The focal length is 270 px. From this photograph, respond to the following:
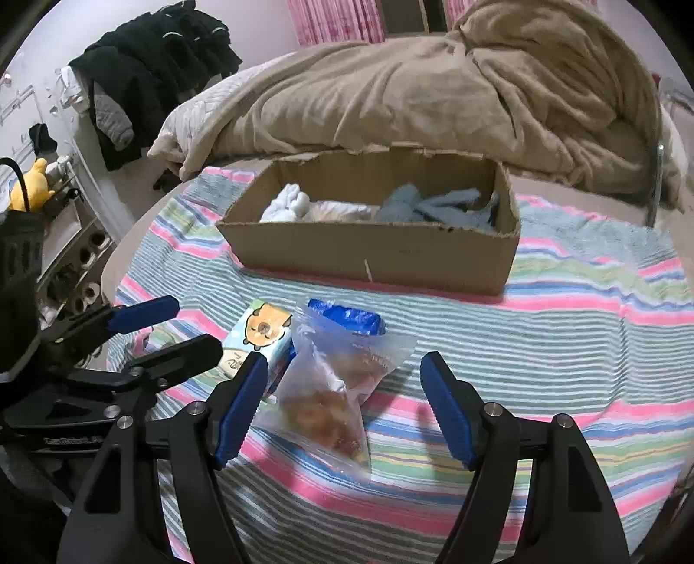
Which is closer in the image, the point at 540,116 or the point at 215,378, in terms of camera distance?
the point at 215,378

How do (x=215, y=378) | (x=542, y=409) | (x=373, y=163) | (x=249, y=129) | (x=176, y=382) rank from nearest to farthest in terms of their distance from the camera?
(x=176, y=382)
(x=542, y=409)
(x=215, y=378)
(x=373, y=163)
(x=249, y=129)

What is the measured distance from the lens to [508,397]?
13.6cm

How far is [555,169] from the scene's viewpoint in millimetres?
315

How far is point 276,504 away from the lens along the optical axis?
91 millimetres

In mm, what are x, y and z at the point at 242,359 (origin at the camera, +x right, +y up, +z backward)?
(-71, -53, -173)

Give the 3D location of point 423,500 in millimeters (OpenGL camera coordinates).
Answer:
(37, -99, -89)

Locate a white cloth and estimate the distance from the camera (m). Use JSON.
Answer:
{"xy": [286, 203], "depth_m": 0.267}

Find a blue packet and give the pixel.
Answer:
(347, 319)

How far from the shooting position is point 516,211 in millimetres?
151

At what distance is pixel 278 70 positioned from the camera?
483 mm

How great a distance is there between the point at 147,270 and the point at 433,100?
1.719 ft

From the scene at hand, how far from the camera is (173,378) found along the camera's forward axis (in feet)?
0.323

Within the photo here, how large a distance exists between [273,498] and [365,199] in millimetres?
289

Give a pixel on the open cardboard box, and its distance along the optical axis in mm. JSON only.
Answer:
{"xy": [372, 256], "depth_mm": 199}

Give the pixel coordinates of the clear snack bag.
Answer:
(334, 390)

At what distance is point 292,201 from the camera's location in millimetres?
272

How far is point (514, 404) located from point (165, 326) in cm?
30.8

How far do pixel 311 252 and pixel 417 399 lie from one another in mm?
139

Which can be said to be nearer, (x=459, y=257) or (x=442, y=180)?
(x=459, y=257)

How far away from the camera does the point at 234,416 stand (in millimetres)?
75
